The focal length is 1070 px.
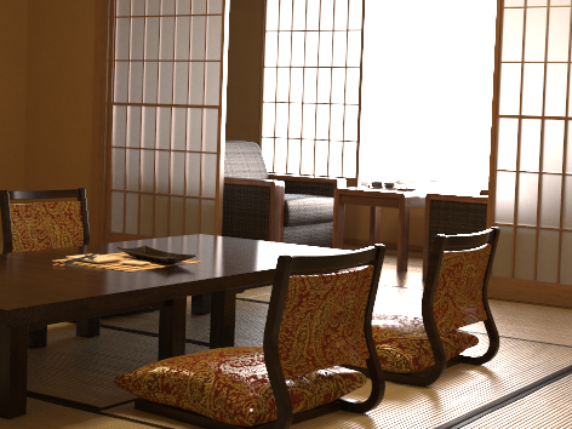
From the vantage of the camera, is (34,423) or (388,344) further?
(388,344)

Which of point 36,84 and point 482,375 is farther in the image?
point 36,84

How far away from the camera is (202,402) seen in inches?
127

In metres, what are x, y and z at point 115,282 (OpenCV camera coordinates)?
(-0.57, 0.23, 3.69)

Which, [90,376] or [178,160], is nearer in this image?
[90,376]

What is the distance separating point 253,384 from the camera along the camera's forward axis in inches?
127

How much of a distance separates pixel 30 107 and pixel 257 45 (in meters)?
1.92

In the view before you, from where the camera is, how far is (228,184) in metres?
7.34

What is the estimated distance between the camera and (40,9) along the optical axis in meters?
7.82

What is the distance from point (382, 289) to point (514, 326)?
3.89ft

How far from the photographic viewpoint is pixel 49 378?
384cm

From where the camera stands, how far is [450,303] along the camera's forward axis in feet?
12.7

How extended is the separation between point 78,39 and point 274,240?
6.57 feet

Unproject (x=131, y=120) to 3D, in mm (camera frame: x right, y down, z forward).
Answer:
(-1573, -967, 11201)

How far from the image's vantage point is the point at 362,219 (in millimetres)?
8284

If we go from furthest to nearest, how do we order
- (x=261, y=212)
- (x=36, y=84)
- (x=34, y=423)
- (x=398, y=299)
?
(x=36, y=84)
(x=261, y=212)
(x=398, y=299)
(x=34, y=423)

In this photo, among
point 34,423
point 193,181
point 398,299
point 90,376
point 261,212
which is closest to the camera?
point 34,423

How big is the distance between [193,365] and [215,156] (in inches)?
259

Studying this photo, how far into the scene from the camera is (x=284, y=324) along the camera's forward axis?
311cm

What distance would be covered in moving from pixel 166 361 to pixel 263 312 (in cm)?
181

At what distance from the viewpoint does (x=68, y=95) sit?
769 cm

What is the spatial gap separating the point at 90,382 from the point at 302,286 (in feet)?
3.47

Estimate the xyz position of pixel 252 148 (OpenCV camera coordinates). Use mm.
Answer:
(-242, -490, 8004)
